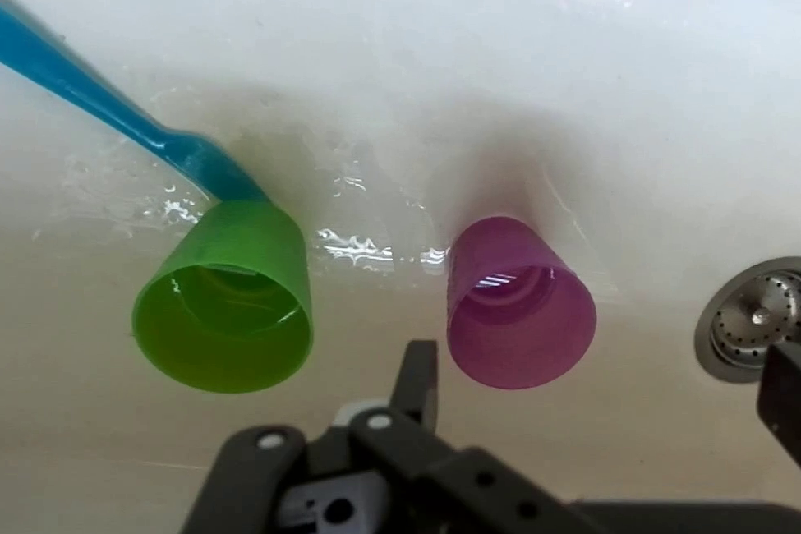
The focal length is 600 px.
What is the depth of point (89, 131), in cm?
30.8
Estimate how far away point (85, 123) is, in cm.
30.6
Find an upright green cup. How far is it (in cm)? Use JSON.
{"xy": [223, 329], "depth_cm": 31.8}
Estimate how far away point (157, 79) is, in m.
0.301
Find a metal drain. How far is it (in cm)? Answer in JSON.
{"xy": [765, 317], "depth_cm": 43.6}
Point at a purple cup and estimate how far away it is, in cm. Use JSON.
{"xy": [518, 329], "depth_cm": 34.3}
